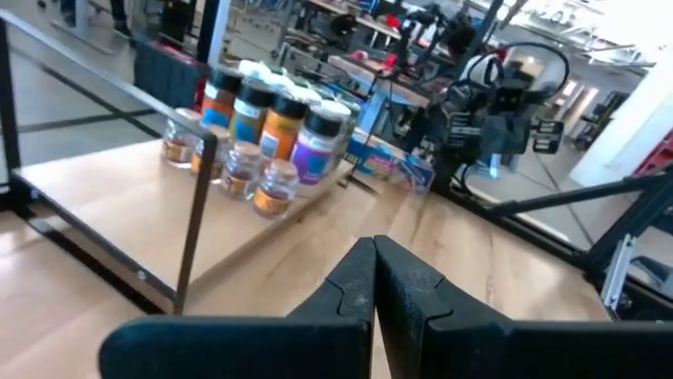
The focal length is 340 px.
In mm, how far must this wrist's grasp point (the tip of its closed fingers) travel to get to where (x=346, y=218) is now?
422

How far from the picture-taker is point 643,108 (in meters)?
3.215

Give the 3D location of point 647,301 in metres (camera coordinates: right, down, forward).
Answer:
(0.618, 0.218, 0.676)

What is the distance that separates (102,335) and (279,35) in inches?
166.47

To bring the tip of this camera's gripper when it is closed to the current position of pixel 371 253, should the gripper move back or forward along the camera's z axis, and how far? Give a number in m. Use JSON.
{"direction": "back", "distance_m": 0.020}

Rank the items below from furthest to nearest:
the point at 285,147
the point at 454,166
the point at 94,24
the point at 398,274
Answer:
the point at 94,24, the point at 454,166, the point at 285,147, the point at 398,274

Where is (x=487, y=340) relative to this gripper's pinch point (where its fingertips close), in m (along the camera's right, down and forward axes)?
(0.007, -0.002, -0.071)

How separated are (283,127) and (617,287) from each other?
67.3 cm

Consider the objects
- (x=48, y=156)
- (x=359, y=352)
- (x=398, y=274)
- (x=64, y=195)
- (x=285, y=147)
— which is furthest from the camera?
(x=48, y=156)

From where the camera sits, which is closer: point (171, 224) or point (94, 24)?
point (171, 224)

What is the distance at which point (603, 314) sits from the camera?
1.898 ft

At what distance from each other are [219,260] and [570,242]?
29.73 inches

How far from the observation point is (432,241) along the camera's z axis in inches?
22.42

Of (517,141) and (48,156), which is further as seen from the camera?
(48,156)

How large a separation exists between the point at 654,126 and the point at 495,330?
434.4cm

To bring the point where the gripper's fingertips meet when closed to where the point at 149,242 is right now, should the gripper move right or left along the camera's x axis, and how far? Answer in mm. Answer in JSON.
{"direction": "left", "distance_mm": 173}

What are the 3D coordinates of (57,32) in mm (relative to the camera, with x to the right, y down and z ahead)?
(-2397, -1365, 2870)

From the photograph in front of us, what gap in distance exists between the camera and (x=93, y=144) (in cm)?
178.6

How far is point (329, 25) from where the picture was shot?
377.5cm

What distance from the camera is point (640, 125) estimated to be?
3221 millimetres

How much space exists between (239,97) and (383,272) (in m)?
0.387

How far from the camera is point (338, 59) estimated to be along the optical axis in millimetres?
2084

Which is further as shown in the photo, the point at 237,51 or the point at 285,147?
the point at 237,51

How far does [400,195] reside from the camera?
67.7 cm

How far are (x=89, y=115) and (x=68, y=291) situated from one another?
2.216 metres

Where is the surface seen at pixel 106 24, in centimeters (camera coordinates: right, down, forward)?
(-230.9, -166.7, 334.9)

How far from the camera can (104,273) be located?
0.297 metres
